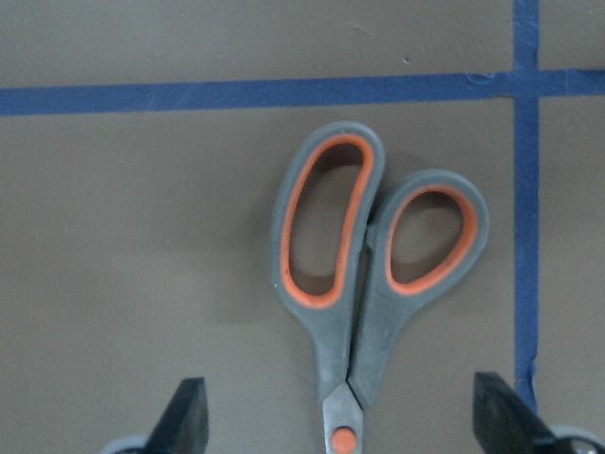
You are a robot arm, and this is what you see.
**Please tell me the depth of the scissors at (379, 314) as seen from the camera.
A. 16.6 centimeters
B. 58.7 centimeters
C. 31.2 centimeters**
A.

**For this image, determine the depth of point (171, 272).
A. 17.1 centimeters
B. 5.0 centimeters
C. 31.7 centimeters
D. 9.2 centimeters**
A.

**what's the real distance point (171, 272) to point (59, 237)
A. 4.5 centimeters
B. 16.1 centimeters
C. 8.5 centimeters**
A.

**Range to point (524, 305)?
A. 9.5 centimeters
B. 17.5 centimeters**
B.

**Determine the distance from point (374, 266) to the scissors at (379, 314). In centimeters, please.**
1.9 centimeters.

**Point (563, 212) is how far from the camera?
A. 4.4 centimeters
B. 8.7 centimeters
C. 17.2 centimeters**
C.

